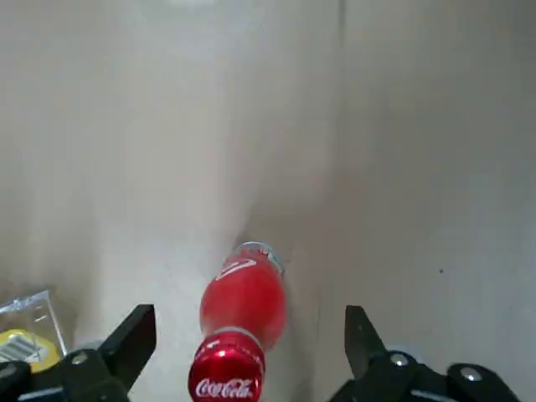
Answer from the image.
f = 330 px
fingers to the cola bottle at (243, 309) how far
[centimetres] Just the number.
0.5
